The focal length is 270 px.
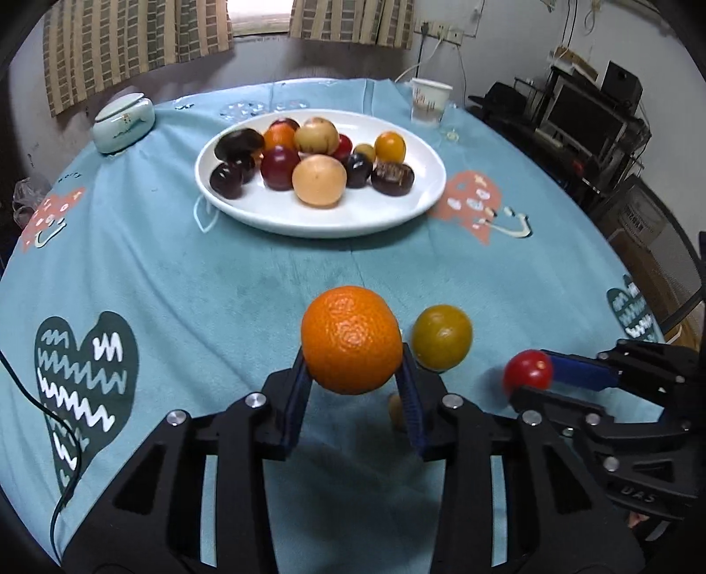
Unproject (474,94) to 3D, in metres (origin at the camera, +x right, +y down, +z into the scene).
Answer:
(0.618, -0.948, 1.046)

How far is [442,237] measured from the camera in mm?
232

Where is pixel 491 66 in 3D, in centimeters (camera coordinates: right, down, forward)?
(69.7, -107.5, 91.3)

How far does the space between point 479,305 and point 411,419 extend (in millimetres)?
137

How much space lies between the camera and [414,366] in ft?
0.328

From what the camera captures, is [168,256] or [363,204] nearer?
[168,256]

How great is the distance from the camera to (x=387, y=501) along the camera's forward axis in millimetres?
108

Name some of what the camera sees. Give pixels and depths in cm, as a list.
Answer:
- red tomato [528, 368]: 11.5 cm

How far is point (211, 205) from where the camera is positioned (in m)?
0.228

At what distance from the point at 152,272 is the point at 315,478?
0.620 feet

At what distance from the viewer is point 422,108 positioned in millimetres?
383

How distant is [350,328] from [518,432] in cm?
6.8

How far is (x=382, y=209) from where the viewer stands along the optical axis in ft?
0.785

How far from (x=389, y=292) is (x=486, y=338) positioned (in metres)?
0.080

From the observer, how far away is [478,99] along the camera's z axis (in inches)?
38.21

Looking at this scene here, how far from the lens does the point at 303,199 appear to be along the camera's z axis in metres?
0.221

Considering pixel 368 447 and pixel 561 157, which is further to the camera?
pixel 561 157

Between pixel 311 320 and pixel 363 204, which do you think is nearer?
pixel 311 320
